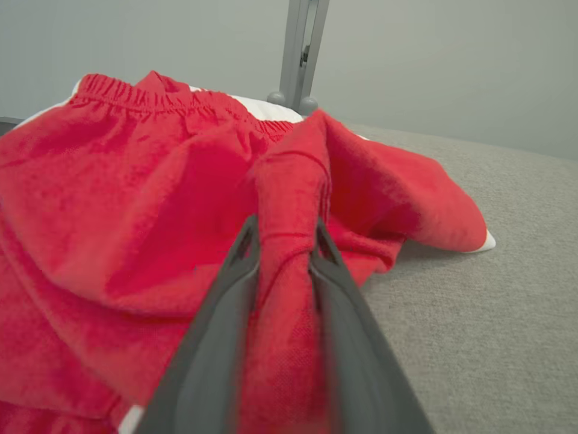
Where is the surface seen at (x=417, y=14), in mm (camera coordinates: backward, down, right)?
(-458, -321, 204)

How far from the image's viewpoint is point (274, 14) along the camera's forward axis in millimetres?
459

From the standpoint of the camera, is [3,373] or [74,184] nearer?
[3,373]

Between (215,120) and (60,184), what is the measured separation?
0.237ft

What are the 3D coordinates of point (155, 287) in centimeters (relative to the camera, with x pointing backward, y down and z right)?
(-10.0, 2.5, -4.6)

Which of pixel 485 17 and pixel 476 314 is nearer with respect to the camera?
pixel 476 314

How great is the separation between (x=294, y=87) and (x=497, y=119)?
1.311 feet

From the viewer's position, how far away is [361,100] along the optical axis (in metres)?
0.570

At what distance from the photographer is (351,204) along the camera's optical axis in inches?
4.56

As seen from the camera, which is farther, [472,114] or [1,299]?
[472,114]

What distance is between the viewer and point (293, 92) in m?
0.558

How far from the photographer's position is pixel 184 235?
0.112m

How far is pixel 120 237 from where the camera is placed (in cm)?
9.7

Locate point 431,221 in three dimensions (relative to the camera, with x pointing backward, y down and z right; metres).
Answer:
(-0.129, 0.002, 0.061)

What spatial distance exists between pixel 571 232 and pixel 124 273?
27.8 cm

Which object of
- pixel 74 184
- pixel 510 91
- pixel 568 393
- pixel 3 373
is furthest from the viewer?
pixel 510 91

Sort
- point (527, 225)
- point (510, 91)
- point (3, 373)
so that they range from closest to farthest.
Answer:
point (3, 373) → point (527, 225) → point (510, 91)

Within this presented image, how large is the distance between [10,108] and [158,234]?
792mm

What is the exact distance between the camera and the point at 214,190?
4.79 inches

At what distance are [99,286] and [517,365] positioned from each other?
0.599ft

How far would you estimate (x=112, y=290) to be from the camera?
0.092 meters

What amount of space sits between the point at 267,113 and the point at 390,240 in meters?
0.143

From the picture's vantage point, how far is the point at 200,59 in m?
0.511
